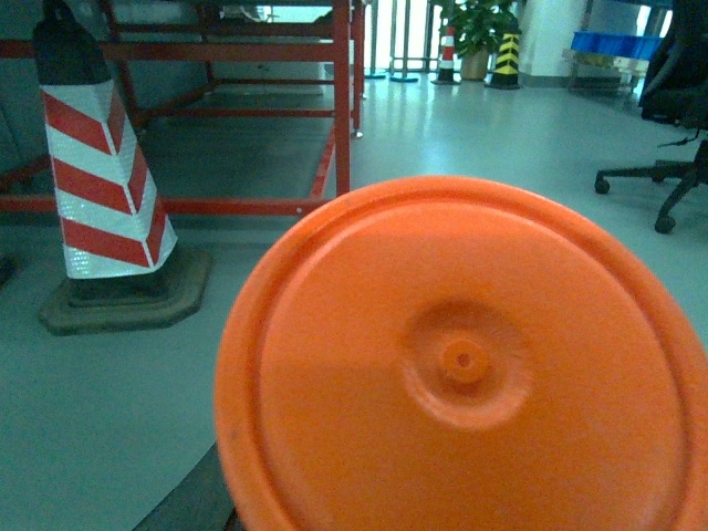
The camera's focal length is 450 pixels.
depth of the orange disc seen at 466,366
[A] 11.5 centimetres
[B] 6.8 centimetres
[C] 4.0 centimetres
B
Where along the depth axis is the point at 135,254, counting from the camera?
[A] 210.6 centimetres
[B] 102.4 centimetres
B
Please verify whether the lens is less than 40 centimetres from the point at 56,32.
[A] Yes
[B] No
B
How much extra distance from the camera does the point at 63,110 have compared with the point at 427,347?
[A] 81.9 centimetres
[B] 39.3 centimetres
A
